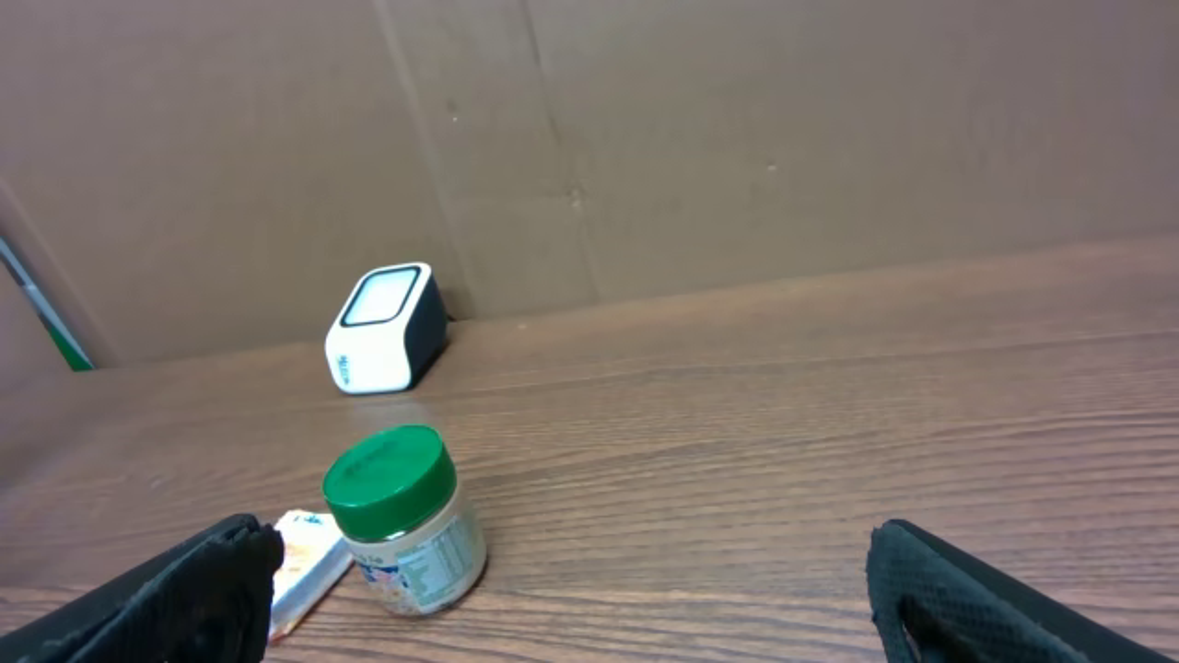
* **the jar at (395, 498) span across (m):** 0.060
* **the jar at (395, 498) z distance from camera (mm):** 291
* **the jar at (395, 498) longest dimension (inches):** 4.0
